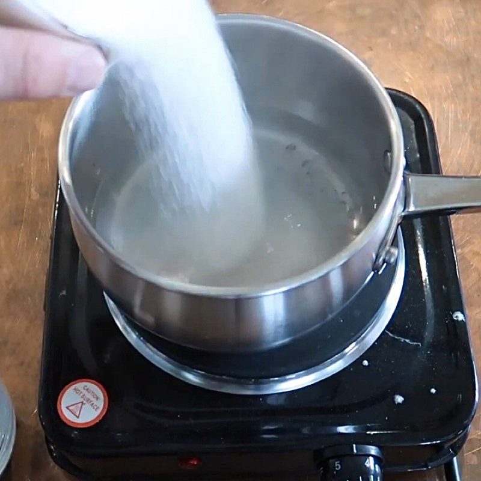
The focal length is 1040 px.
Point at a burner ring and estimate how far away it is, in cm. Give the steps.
Pixel: (270, 380)
Edge pixels: (150, 361), (386, 325)
Apparent size = sqrt((386 - 150)^2 + (361 - 325)^2) = 239 px
Physical size: about 13.6 cm
Distance = focal length * physical size / apparent size = 1040 * 13.6 / 239 = 59.2 cm
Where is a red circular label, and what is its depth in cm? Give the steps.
Pixel: (82, 403)
Edge pixels: (59, 415), (106, 391)
Apparent size = sqrt((106 - 59)^2 + (415 - 391)^2) = 53 px
Physical size: about 2.9 cm
Distance = focal length * physical size / apparent size = 1040 * 2.9 / 53 = 56.9 cm
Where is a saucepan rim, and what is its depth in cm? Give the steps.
Pixel: (275, 285)
Edge pixels: (80, 223), (402, 143)
Apparent size = sqrt((402 - 80)^2 + (223 - 143)^2) = 332 px
Physical size: about 17.1 cm
Distance = focal length * physical size / apparent size = 1040 * 17.1 / 332 = 53.6 cm
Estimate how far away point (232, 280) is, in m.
0.643
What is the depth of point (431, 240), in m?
0.642
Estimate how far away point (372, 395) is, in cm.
58.4
